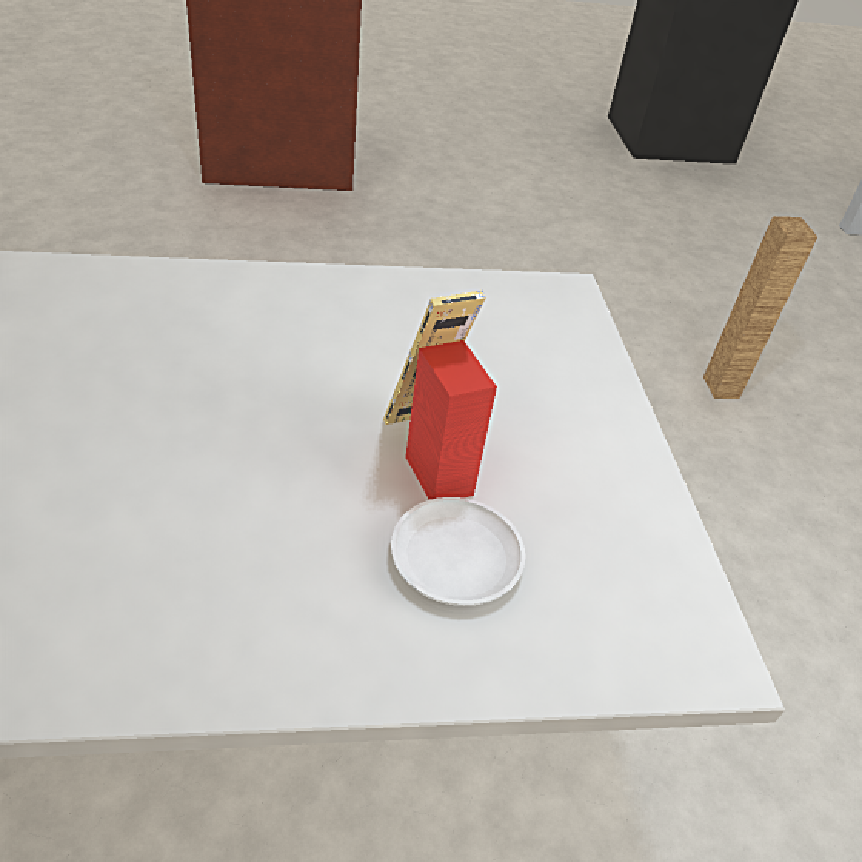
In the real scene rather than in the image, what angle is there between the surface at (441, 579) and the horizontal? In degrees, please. 0
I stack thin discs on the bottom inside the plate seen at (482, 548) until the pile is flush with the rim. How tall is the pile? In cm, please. 1.4
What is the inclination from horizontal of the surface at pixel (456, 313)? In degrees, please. 70
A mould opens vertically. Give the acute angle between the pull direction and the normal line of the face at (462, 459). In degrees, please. 90
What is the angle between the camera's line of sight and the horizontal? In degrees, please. 43
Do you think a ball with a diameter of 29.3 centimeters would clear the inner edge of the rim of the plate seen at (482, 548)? No
